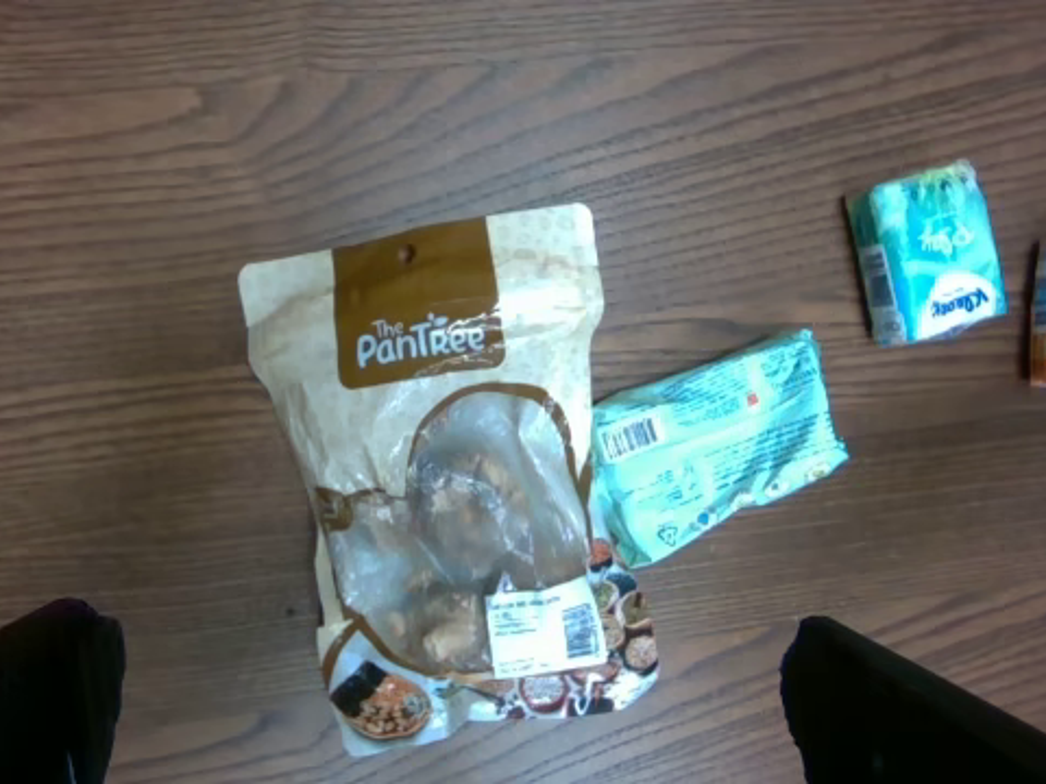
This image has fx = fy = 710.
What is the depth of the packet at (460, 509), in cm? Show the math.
Real size: about 21.4 cm
Opposite edges: (410, 232), (498, 718)
Apparent size = sqrt((498 - 410)^2 + (718 - 232)^2) = 494 px
Distance from the camera = focal length * real size / apparent size = 710 * 21.4 / 494 = 30.8 cm
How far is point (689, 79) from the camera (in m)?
0.330
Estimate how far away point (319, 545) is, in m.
0.314
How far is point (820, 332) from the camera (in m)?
0.347
